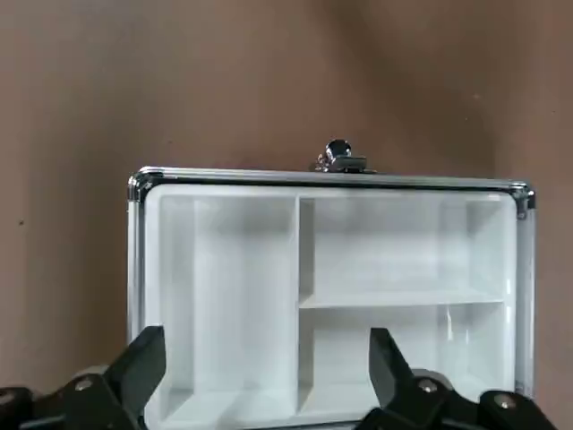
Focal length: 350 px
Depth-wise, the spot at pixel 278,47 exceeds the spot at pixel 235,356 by 3.3 inches.
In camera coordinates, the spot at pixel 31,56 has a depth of 11.4 inches.
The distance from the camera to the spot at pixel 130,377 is 4.3 inches.
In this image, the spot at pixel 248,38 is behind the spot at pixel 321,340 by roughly 2.8 inches.
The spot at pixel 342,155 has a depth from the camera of 8.6 inches.
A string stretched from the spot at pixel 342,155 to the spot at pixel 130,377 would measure 6.5 inches.
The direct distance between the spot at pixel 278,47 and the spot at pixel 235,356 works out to 10.5 inches.
